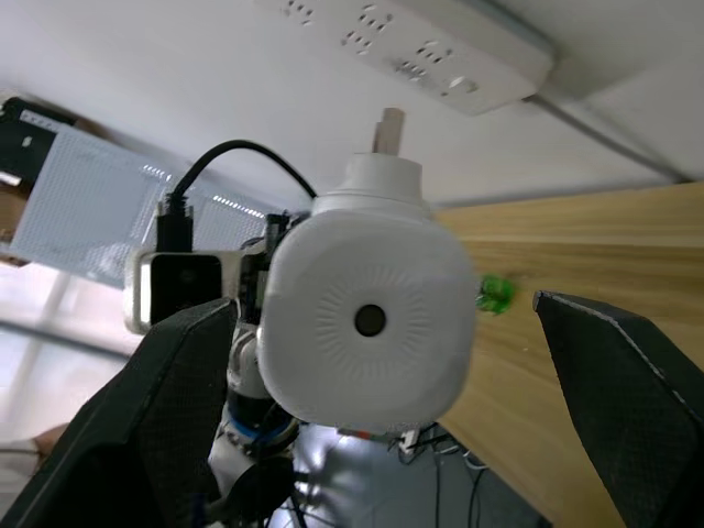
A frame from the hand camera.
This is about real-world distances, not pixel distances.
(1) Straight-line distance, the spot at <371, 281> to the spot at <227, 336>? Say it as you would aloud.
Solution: four centimetres
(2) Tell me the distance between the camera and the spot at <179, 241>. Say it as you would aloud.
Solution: twenty-four centimetres
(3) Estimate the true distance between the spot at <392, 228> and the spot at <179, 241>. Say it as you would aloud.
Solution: seventeen centimetres
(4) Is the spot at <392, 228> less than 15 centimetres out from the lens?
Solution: yes
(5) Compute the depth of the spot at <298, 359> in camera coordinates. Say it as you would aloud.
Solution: eleven centimetres
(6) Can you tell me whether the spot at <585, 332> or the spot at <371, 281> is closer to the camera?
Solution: the spot at <585, 332>
